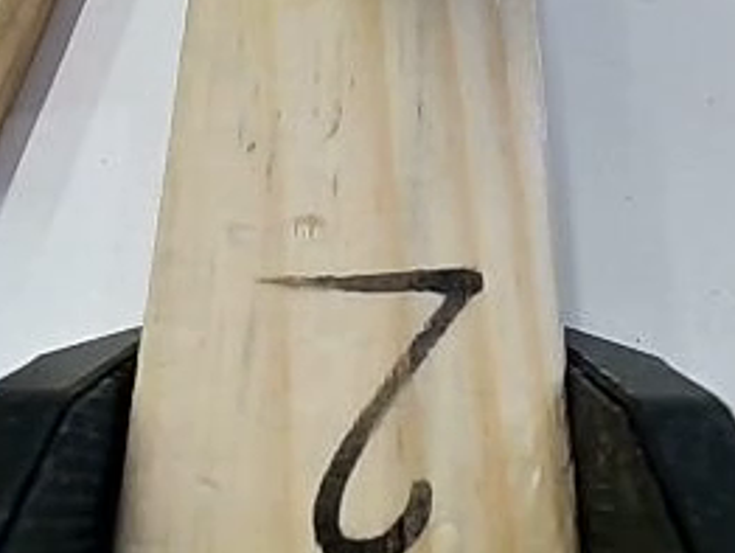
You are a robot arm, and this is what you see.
Estimate depth: the leg at (346, 105). Answer in m. Answer in JSON.
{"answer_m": 0.096}
Depth reading at the point at (49, 144) in m? Answer in JSON.
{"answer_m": 0.120}
Can you tell how far the point at (371, 23) is from the camera in m? Answer in JSON.
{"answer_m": 0.101}
